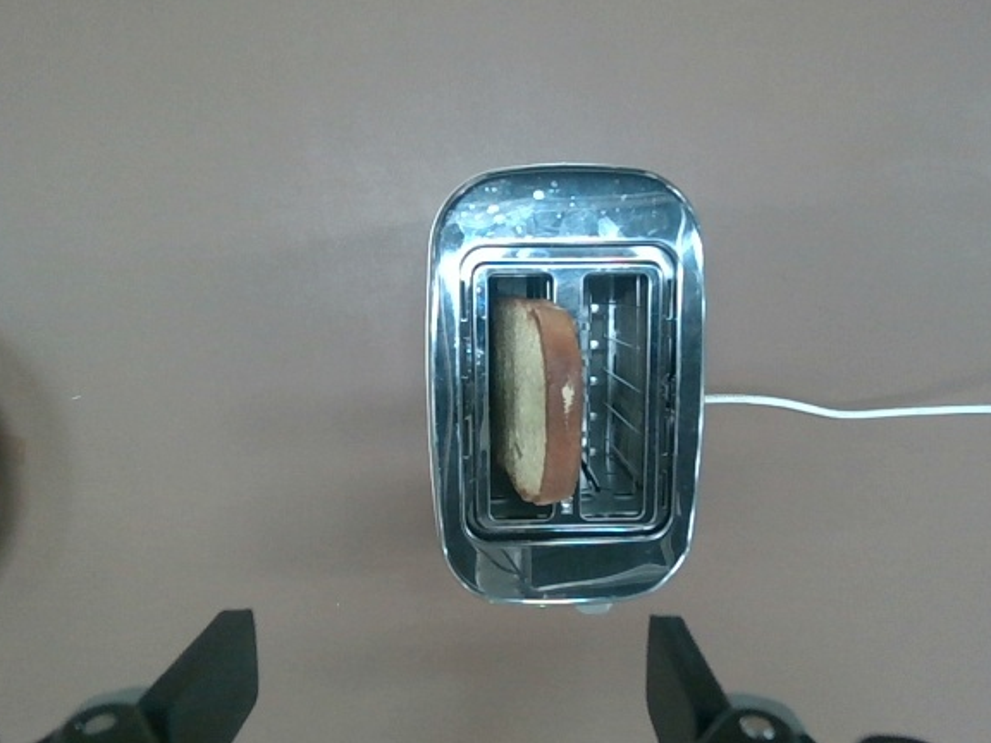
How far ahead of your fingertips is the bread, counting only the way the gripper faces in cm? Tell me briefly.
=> Looks like 17.5 cm.
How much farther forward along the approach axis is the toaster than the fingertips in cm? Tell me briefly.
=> Roughly 21.3 cm.
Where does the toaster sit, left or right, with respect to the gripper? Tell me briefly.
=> Looks like right.
